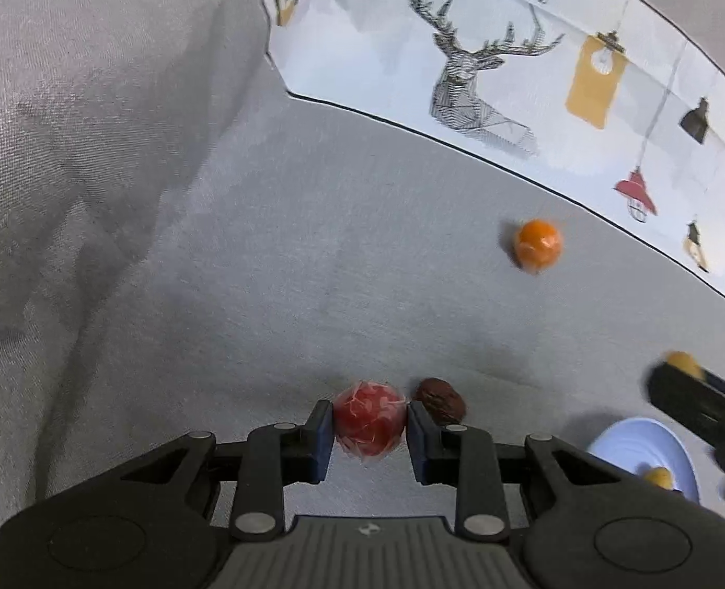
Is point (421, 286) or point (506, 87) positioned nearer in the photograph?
point (421, 286)

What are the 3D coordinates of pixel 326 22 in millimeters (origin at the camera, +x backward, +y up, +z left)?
(-318, 267, 37)

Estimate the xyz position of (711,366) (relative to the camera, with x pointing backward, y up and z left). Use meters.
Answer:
(-0.293, -0.072, -0.375)

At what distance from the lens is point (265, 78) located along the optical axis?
26.0cm

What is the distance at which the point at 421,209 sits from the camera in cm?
27.1

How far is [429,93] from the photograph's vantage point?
329 millimetres

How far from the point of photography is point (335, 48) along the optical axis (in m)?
0.32

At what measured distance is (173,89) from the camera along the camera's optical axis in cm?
16.6

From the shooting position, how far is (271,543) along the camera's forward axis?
54 millimetres

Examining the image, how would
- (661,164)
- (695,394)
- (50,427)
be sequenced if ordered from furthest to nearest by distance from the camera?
(661,164)
(50,427)
(695,394)

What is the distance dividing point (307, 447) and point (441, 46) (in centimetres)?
37.8

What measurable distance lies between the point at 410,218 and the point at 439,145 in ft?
0.30

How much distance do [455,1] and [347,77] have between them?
0.473 ft

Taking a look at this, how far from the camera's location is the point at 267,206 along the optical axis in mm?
239

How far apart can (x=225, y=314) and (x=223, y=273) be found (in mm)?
25

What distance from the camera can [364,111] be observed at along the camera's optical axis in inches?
11.98

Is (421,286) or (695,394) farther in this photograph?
(421,286)

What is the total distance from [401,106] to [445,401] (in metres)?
0.25

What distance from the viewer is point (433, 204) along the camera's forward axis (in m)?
0.28

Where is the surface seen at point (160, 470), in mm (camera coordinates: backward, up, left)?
(-75, -39, 47)

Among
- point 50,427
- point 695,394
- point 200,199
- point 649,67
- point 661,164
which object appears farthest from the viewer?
point 661,164

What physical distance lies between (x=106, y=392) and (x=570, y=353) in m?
0.29

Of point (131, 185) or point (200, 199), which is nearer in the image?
point (131, 185)
